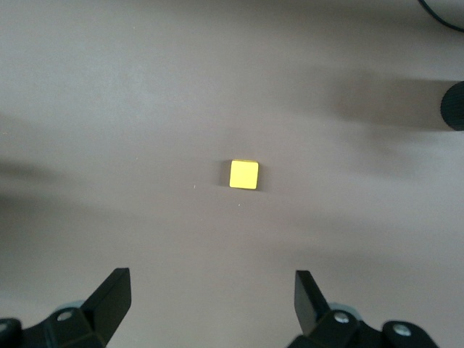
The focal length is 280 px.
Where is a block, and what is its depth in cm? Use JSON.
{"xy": [243, 170], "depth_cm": 51.6}
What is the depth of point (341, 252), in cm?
58.1
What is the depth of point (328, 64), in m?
0.538
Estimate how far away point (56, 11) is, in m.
0.539
